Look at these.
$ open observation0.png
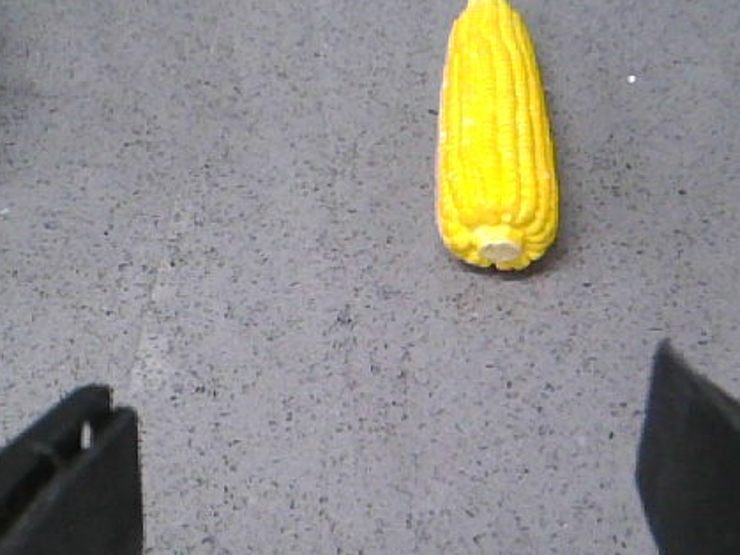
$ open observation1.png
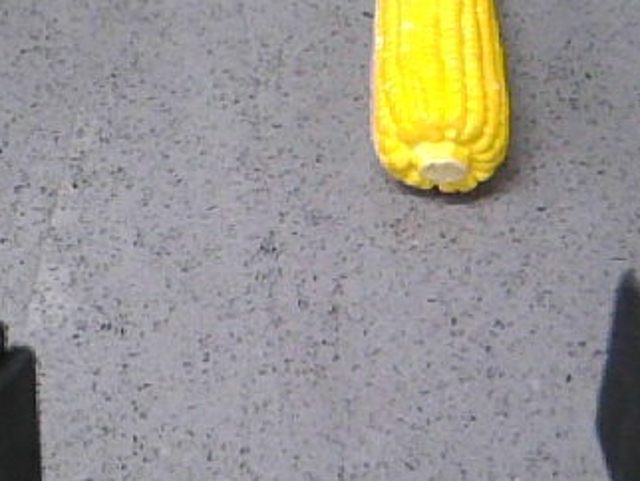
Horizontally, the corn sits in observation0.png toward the right.
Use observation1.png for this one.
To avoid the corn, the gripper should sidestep left.
